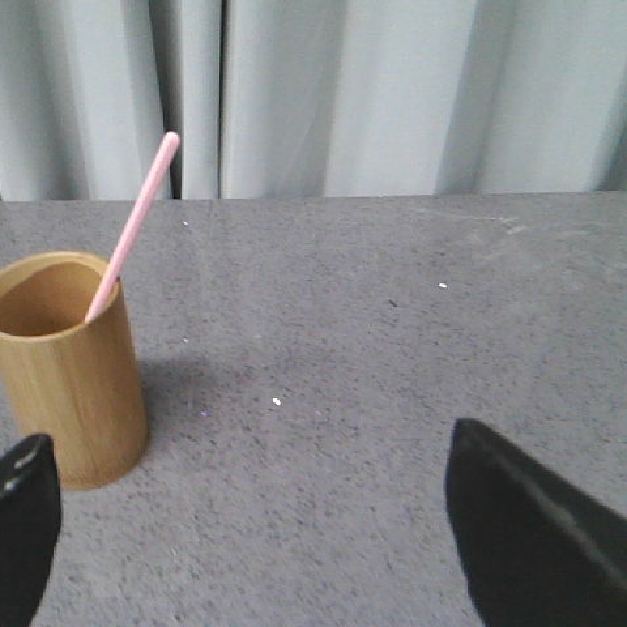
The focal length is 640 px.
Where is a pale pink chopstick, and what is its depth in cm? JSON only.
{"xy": [169, 144], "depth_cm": 32.8}
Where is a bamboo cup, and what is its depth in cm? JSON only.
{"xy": [67, 371], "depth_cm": 34.6}
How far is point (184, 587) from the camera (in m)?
0.358
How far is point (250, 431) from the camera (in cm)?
44.5
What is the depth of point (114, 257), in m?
0.361
